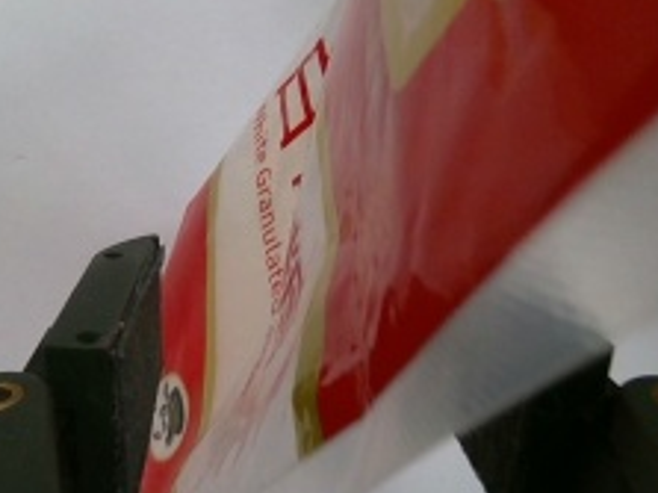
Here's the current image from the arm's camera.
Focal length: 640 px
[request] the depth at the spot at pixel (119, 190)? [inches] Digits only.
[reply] 9.1
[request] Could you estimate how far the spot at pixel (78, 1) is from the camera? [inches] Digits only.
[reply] 10.7
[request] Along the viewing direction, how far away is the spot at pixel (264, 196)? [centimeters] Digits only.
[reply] 14.6
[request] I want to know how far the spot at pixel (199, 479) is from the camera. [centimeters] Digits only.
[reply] 13.1
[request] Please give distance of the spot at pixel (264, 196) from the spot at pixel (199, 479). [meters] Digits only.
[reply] 0.064
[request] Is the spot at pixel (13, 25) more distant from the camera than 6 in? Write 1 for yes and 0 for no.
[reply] 1
